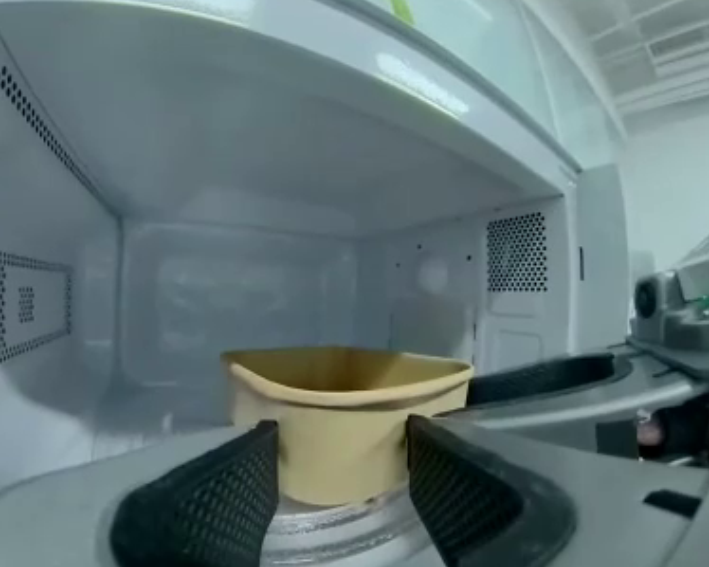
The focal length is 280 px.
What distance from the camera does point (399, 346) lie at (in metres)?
0.299

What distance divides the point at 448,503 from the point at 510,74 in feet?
3.641

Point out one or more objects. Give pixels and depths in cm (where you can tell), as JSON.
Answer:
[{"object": "glass turntable", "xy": [327, 524]}, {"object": "open microwave", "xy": [196, 78], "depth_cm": 7.4}]

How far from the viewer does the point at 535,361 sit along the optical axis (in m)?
0.181

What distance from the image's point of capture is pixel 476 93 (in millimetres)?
110

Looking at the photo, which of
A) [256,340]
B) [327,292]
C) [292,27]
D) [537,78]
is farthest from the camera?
[537,78]

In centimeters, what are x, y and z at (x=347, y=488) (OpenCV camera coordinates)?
(-0.2, 7.8, 9.5)

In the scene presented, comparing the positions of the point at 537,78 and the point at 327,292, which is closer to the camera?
the point at 327,292

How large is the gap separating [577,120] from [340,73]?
170.0 centimetres

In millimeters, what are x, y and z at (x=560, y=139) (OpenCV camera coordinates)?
(805, -554, 913)

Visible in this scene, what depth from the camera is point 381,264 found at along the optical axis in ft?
1.086

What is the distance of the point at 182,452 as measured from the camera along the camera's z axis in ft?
0.211

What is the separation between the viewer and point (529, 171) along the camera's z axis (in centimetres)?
14.0

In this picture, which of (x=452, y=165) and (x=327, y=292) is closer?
(x=452, y=165)

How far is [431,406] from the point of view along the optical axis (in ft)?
0.341

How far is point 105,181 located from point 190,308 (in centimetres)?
16.4

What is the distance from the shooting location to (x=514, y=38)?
32.09 inches
